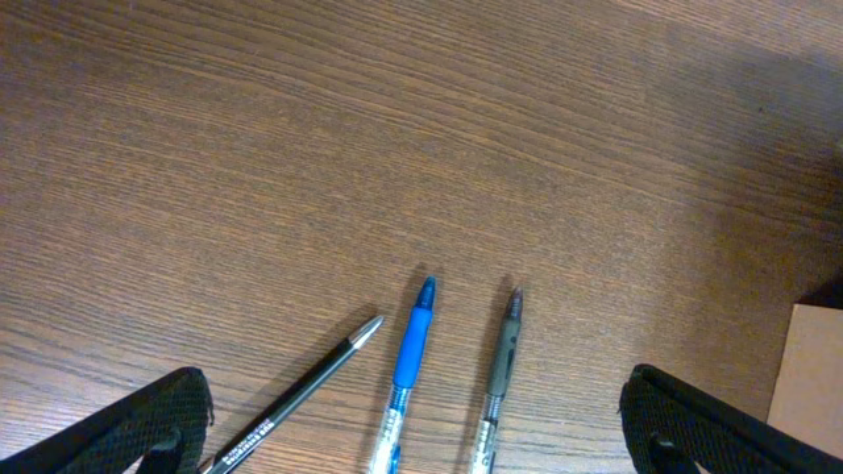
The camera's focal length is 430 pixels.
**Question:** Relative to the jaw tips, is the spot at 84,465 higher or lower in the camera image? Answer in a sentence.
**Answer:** The spot at 84,465 is lower in the camera image.

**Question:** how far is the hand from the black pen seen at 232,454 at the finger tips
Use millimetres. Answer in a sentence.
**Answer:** The distance from the fingertips to the black pen seen at 232,454 is 161 mm.

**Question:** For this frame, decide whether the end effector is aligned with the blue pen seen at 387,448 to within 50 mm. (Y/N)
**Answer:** N

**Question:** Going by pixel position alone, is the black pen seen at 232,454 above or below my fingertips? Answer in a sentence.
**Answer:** The black pen seen at 232,454 appears below the fingertips in the photo.

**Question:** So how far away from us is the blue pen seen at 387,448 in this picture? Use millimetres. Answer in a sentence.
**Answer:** From the lens, the blue pen seen at 387,448 is about 218 mm away.

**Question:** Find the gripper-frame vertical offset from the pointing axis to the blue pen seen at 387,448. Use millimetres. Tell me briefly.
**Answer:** The gripper should go 120 mm down.

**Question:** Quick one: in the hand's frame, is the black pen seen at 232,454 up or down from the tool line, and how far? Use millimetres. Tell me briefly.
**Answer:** Move the gripper 113 mm down.

